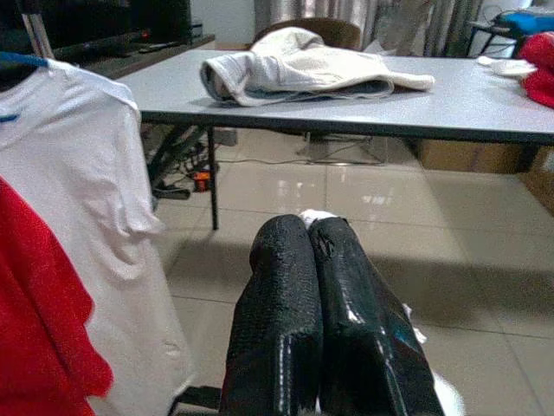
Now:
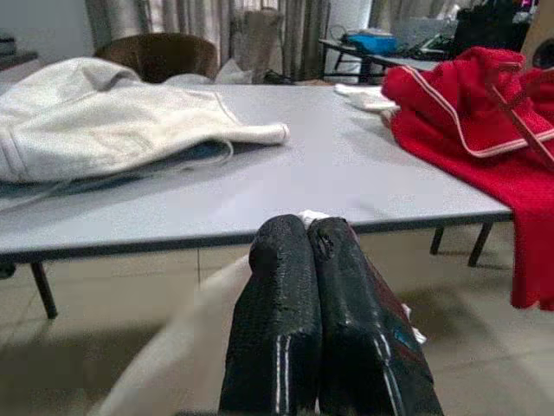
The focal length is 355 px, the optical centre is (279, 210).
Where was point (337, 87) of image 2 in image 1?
[479, 60]
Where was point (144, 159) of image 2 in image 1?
[337, 85]
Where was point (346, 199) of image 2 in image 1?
[473, 121]
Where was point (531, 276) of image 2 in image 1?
out of view
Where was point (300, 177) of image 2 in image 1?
[439, 108]
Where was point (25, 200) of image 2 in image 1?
[274, 100]
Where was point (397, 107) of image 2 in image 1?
[535, 70]
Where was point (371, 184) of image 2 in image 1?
[496, 116]
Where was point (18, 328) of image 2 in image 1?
[197, 230]
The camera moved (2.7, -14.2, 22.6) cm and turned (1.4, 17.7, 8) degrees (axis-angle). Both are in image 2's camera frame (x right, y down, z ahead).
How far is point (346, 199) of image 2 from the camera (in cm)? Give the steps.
Same point in image 1: (473, 121)
Lens distortion: small
With the camera's turn undone = (473, 121) rotated by (-1.4, -17.7, -8) degrees = (336, 123)
Shift in y = 123 − 199 = -76 px
Pixels from centre = 123 − 210 = -87 px
Depth = (focal length × move down − pixels from centre × move ahead) ÷ shift = (355 × (-14.2) − (-87) × 22.6) ÷ (-76) = (-5041 − (-1966.2)) ÷ (-76) = -3074.8 ÷ (-76) = 40.5 cm
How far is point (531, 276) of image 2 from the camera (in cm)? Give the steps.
Same point in image 1: out of view, so can't triangulate
Depth by eye ≈ 42.5 cm
